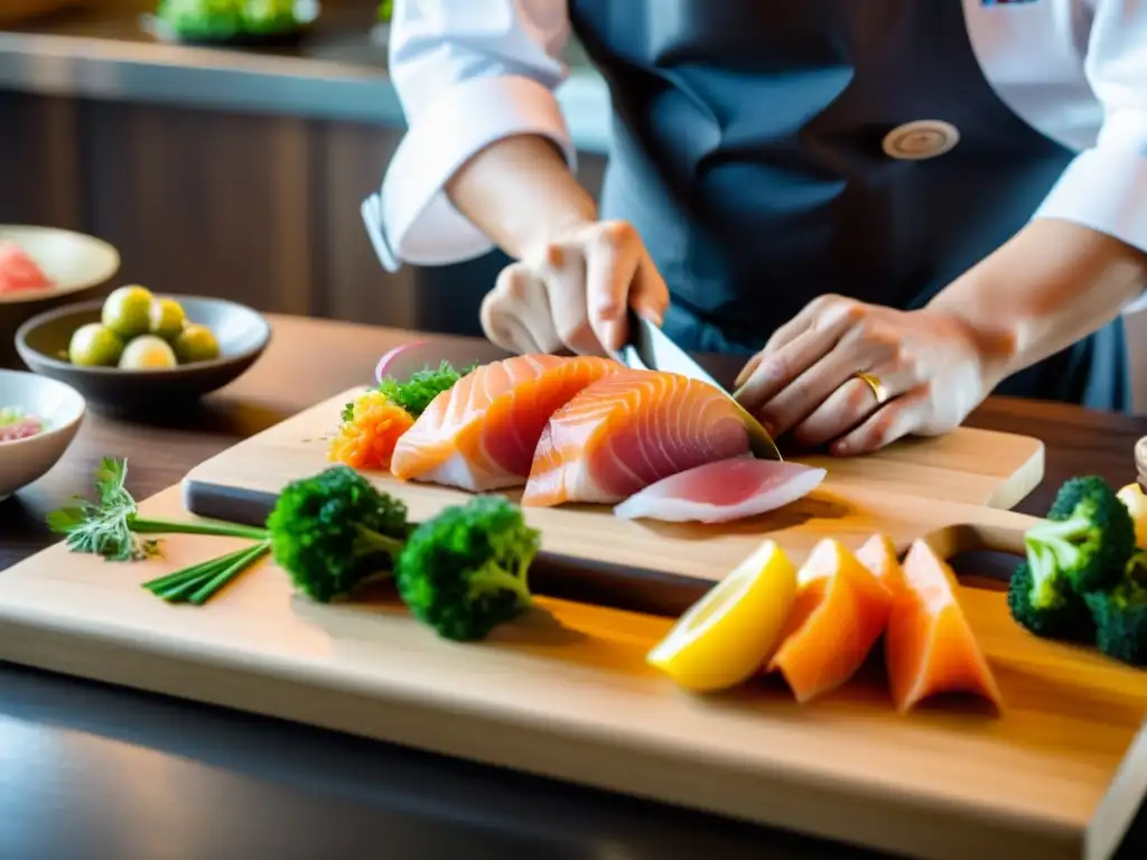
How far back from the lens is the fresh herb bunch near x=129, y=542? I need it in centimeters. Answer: around 113.1 cm
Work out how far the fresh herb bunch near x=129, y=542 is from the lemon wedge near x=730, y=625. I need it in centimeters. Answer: around 31.1 cm
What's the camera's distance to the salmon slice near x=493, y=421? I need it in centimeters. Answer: around 118.3 cm
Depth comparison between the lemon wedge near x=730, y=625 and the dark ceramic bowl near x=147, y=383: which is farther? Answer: the dark ceramic bowl
